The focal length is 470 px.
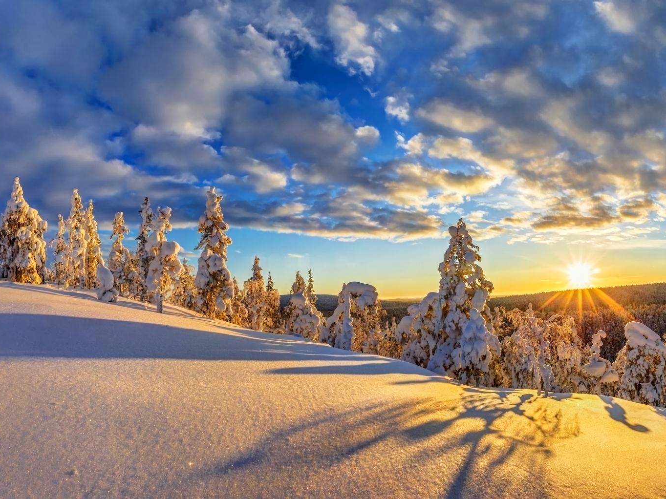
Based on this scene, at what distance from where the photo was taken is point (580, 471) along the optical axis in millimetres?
7619

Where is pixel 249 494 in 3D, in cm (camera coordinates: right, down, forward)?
(-103, 298, 567)

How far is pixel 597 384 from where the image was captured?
38.6 meters

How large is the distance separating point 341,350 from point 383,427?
11.6 m

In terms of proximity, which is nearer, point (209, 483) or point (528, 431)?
point (209, 483)

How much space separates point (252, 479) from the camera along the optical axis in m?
6.03

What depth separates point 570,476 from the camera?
732 centimetres

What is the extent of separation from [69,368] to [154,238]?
28.5 meters

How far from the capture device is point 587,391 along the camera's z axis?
41361 millimetres

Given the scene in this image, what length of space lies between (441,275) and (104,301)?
66.6 ft

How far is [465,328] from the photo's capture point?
23.8 meters

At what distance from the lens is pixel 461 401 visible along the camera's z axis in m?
12.3

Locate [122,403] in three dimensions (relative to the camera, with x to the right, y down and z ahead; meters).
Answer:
(-3.74, 2.72, 8.04)

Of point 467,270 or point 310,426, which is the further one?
point 467,270

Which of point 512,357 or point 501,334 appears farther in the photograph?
point 501,334

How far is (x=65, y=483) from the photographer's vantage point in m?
5.48

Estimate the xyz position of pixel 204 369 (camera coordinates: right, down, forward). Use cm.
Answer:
(-325, 300, 1154)

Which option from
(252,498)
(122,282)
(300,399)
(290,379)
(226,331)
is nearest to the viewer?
(252,498)

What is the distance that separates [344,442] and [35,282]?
4594cm

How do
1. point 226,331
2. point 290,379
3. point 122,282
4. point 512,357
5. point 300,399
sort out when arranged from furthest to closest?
point 122,282 → point 512,357 → point 226,331 → point 290,379 → point 300,399

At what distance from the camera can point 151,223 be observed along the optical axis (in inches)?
1484

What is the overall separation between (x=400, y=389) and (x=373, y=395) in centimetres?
144

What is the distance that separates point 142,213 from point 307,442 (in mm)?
36028
